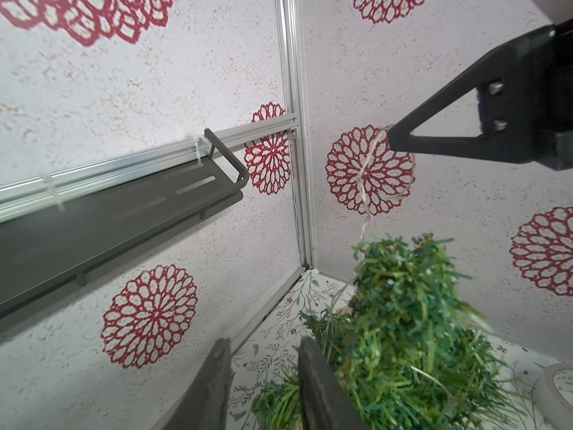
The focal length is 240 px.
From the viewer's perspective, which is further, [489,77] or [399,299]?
[489,77]

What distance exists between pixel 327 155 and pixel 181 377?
0.57 metres

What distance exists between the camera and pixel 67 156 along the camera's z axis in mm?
262

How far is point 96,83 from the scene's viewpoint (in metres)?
0.27

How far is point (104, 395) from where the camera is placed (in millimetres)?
343

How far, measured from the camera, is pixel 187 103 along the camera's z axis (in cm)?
36.0

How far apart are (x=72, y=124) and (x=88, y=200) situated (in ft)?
0.28

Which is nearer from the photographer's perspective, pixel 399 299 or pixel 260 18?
pixel 399 299

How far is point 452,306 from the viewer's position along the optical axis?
104 millimetres

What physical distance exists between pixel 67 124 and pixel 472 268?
2.422 ft

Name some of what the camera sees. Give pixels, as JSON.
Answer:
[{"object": "string light", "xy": [371, 151]}]

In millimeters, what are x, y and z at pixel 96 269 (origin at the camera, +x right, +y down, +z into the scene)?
(-182, 49, 219)

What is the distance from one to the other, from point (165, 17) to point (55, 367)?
0.46 metres

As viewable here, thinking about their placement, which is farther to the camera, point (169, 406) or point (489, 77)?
point (169, 406)

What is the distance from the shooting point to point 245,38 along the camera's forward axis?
0.42 meters

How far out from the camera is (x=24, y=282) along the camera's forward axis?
19.3cm

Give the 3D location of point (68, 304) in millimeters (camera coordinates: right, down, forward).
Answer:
(-281, 109, 292)

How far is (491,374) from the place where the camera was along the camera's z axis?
18.9 centimetres
